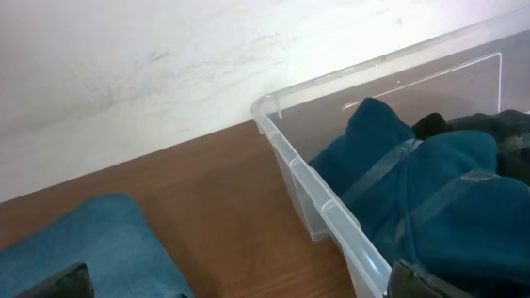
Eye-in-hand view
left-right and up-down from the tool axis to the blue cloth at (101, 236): left: 15.5 centimeters / down: 13.9 centimeters
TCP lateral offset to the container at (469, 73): right: 25.1 centimeters
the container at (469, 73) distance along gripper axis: 27.8 centimeters
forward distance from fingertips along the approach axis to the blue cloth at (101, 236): 19.5 centimeters
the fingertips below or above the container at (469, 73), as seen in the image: below
